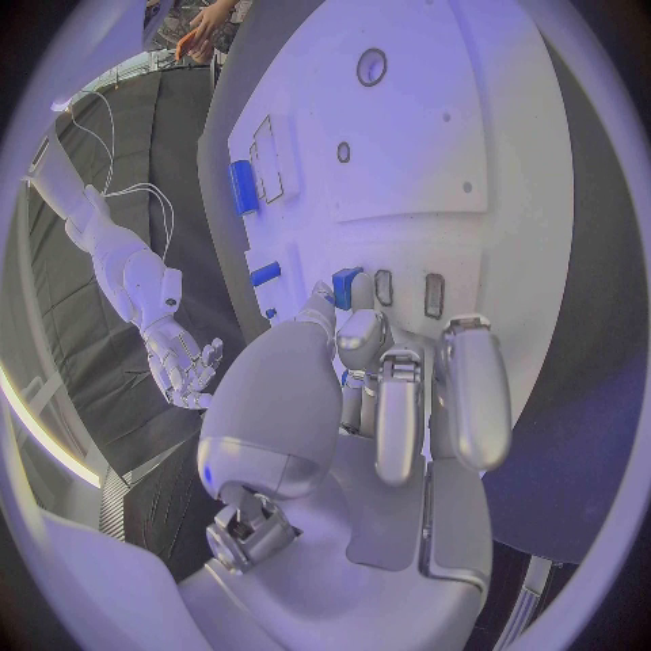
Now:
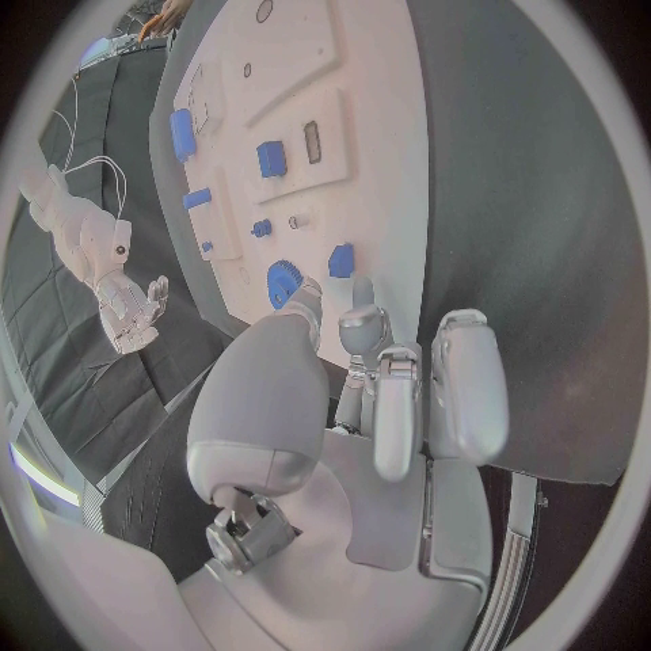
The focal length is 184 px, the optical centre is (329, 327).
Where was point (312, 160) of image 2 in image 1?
[429, 312]
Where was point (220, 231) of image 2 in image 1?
[288, 307]
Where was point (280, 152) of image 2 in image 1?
[389, 286]
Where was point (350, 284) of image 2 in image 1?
hidden
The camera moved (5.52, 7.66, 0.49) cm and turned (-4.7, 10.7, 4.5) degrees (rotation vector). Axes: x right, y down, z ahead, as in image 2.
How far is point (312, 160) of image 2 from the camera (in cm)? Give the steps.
In image 1: (429, 312)
Lens distortion: too large to triangulate
Estimated depth ≈ 11.4 cm
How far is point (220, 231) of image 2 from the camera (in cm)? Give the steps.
In image 1: (288, 307)
Lens distortion: too large to triangulate
Estimated depth ≈ 22.6 cm
